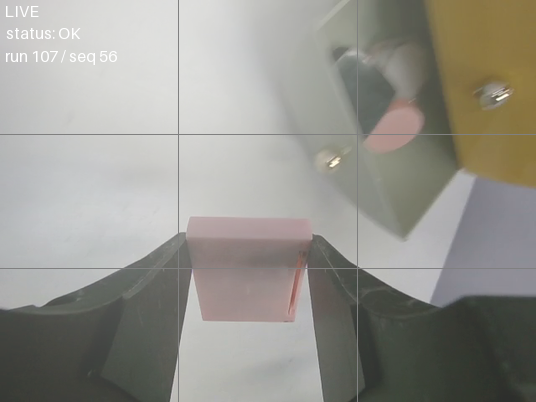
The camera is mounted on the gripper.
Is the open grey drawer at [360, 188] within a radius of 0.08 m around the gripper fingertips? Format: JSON {"value": false}
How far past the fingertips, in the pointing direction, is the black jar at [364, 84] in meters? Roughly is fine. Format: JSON {"value_m": 0.16}
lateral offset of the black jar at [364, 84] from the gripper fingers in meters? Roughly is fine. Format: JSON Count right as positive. {"right_m": 0.09}
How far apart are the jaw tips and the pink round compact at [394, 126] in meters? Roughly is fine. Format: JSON {"value_m": 0.22}
